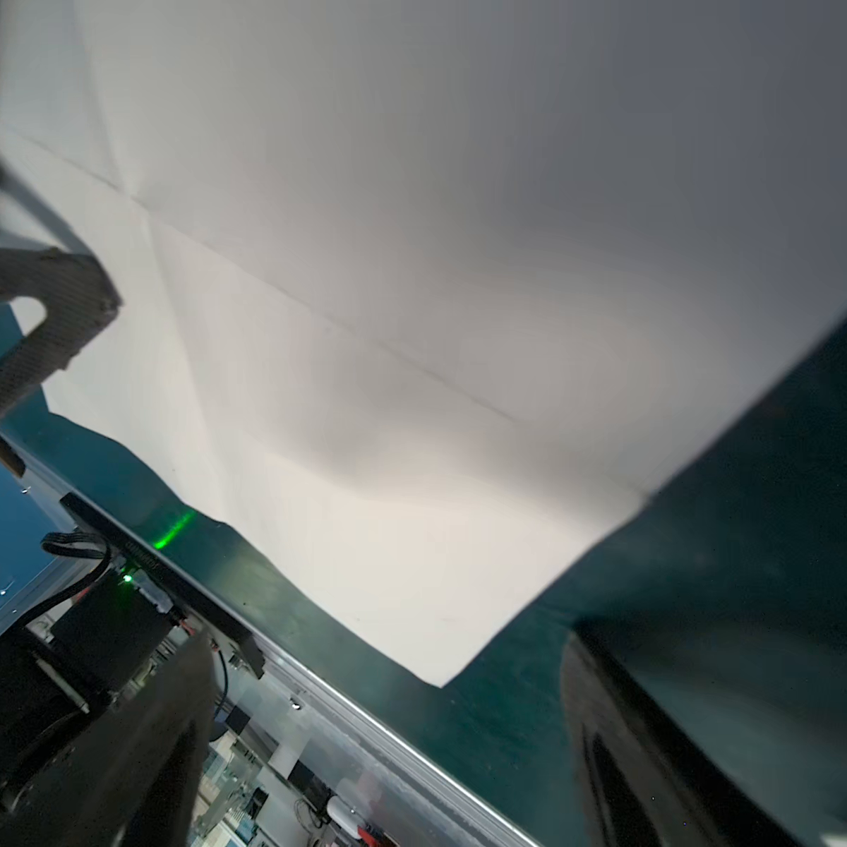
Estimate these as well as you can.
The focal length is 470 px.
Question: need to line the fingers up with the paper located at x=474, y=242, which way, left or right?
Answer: right

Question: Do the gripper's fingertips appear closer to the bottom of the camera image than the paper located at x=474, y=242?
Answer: yes

